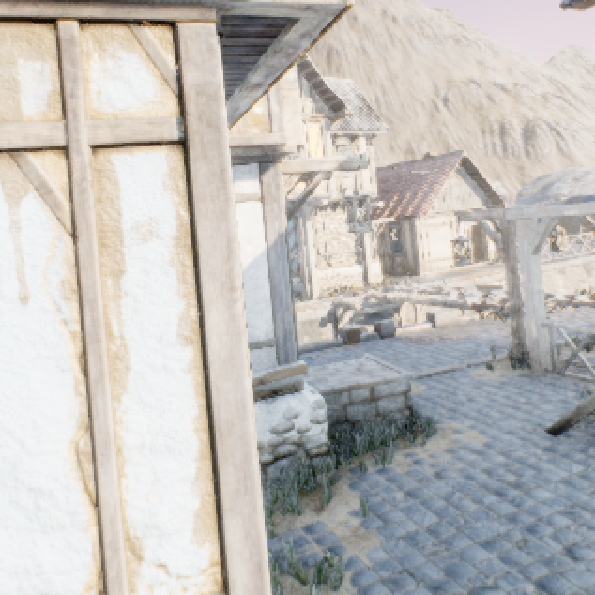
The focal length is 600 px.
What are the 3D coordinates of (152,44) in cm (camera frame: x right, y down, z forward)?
(-55, -97, 219)

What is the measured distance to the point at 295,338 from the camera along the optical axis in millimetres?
7684

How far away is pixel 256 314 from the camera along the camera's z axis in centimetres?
751

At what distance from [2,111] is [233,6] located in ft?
3.04

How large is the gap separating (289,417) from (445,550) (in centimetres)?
241

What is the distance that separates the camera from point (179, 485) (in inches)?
94.0

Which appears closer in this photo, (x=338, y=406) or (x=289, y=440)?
(x=289, y=440)

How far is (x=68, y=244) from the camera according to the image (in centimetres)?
219

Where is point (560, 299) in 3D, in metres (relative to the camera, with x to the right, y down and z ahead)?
(7.64, -0.04, 17.23)

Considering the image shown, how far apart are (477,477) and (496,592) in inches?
82.6

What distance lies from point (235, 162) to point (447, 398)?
17.8 ft

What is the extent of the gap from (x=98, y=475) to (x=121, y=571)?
349mm

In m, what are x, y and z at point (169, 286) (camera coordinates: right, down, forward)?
(-0.47, -0.06, 2.30)

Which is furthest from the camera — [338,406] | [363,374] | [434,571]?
[363,374]

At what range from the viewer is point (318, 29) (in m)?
2.57

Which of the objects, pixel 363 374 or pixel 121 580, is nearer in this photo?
pixel 121 580

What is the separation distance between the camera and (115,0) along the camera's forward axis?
208cm

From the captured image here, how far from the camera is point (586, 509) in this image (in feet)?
20.2

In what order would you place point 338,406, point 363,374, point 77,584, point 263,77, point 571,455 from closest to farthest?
point 77,584 → point 263,77 → point 571,455 → point 338,406 → point 363,374

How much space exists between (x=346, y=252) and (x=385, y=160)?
52.9 meters

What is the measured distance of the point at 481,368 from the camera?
11.6 meters

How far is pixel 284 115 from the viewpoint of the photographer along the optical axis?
686cm

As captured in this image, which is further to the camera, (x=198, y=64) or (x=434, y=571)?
(x=434, y=571)
